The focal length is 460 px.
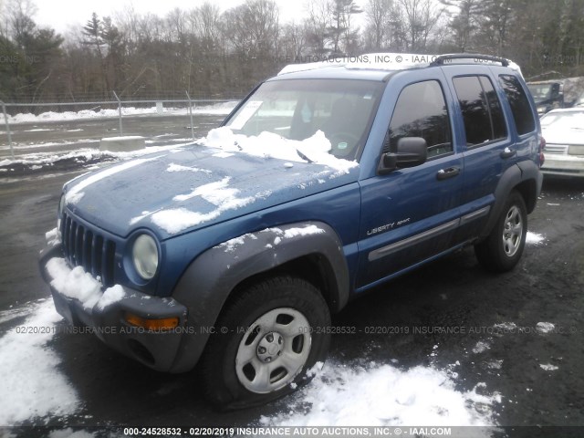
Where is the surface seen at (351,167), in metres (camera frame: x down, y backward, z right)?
(-0.33, -2.88, 0.38)

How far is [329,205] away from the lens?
2709 mm

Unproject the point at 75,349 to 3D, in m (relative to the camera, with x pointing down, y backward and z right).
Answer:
(0.92, -3.24, -1.54)

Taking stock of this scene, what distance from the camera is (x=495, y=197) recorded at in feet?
13.0

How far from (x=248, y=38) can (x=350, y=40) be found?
36.6ft

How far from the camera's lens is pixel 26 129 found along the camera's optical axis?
21.4m

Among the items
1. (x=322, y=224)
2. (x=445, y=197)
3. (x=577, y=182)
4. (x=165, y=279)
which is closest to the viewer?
(x=165, y=279)

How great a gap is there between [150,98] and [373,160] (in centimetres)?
3637

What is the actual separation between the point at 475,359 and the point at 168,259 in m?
2.23

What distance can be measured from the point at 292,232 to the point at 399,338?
4.82 ft

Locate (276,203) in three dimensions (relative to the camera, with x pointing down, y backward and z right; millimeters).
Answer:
(-88, -2504, -88)

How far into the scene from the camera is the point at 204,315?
2227 millimetres

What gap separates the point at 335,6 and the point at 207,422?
46702mm

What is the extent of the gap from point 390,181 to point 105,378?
2.24 metres

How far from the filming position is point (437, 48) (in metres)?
35.2

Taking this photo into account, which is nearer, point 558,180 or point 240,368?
point 240,368

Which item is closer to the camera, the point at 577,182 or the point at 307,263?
the point at 307,263

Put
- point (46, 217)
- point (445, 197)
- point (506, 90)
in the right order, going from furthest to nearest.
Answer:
1. point (46, 217)
2. point (506, 90)
3. point (445, 197)

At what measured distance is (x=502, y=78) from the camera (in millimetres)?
4301

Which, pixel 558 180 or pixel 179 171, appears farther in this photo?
pixel 558 180

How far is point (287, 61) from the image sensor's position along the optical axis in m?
39.6

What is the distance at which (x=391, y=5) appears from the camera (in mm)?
43031

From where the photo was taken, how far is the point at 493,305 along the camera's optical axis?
3.95 metres
